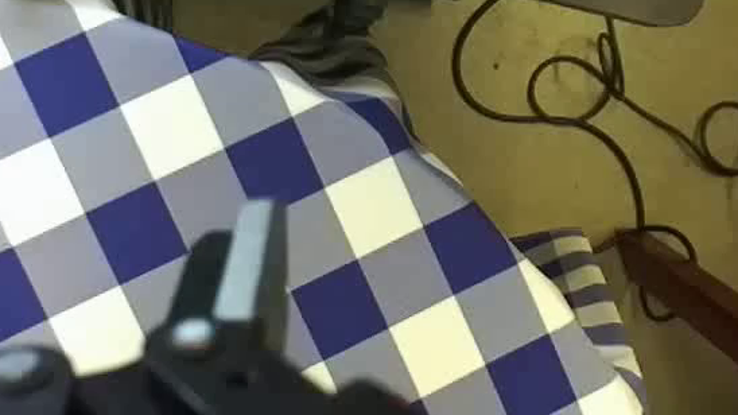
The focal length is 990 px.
Query: Work out how far the surface at (245, 248) is from the camera's viewpoint. In centimetres, please. A rough figure will do.
Result: about 14cm
Query: Work out how far the surface at (410, 228) is from the camera's viewpoint. In centimetres, please. A rough figure will do.
Result: about 55cm
Query: Work out how far the surface at (42, 208) is from the camera's viewpoint. In centimetres, please. A rough figure will do.
Result: about 52cm
Query: Work out how far the surface at (410, 244) is from the camera's viewpoint. In centimetres, please. A rough figure will do.
Result: about 55cm
Query: Work out how far the surface at (125, 156) is from the camera's viewpoint. In centimetres, please. A rough figure will do.
Result: about 52cm
Query: Work out how far the surface at (259, 34) is from the camera's viewpoint. In centimetres, please. A rough figure will do.
Result: about 123cm
Query: How far is the surface at (245, 248) to the surface at (410, 228), in centimetres? A rough figure will do.
Result: about 42cm
Query: please estimate depth for the surface at (567, 318)
In centimetres, please. A rough figure will do.
Result: about 57cm
